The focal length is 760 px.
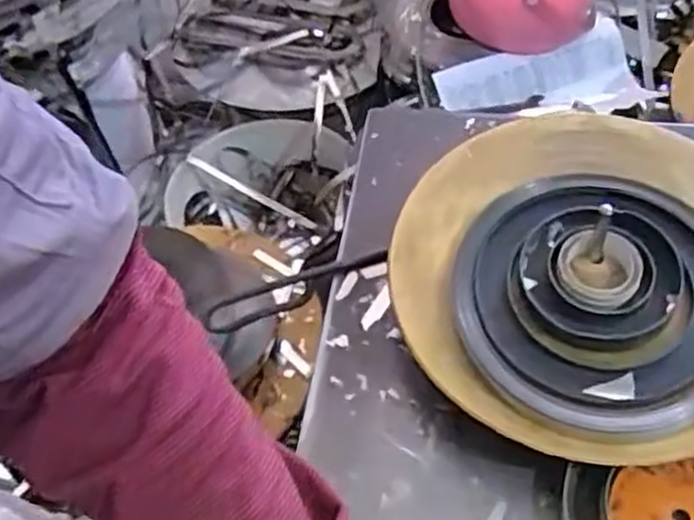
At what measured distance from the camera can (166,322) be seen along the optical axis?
1.108ft

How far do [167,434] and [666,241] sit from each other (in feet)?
1.174

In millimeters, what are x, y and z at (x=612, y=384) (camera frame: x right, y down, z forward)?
(167, 79, 462)

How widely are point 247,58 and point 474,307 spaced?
82.0 cm

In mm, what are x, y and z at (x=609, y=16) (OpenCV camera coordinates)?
(377, -351, 1034)

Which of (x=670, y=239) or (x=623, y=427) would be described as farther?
(x=670, y=239)

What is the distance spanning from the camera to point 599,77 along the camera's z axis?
3.319ft

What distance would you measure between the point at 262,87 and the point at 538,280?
78.6 centimetres

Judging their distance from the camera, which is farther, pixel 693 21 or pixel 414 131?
pixel 693 21

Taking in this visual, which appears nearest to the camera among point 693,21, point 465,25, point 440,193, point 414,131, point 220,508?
point 220,508

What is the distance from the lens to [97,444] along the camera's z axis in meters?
0.322

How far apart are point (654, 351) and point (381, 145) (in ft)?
1.030

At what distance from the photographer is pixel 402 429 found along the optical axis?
0.525 meters

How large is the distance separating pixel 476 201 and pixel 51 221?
334 mm

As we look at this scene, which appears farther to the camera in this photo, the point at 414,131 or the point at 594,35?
the point at 594,35

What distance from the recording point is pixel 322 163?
3.953ft

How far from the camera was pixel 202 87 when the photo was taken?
1.219m

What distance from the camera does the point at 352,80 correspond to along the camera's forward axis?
3.859 feet

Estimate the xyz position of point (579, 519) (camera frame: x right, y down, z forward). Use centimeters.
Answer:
(14.6, 16.2, 46.6)

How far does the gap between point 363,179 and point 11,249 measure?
41.5cm

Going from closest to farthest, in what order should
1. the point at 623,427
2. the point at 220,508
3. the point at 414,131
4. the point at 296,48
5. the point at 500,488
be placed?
the point at 220,508, the point at 623,427, the point at 500,488, the point at 414,131, the point at 296,48

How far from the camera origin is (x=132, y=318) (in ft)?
1.069

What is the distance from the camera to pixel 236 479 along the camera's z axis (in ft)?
1.089
